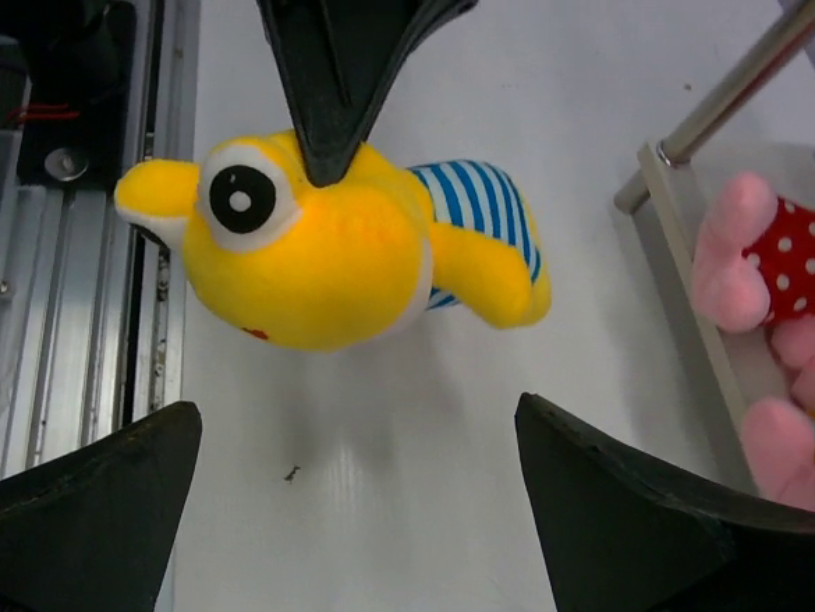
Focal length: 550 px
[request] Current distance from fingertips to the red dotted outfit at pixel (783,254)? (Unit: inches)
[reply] Approx. 12.8 in
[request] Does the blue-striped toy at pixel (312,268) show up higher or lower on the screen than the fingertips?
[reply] Higher
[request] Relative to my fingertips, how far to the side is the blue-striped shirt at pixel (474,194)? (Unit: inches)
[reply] 2.0 in right
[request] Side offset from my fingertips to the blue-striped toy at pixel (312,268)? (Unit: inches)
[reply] 0.7 in left
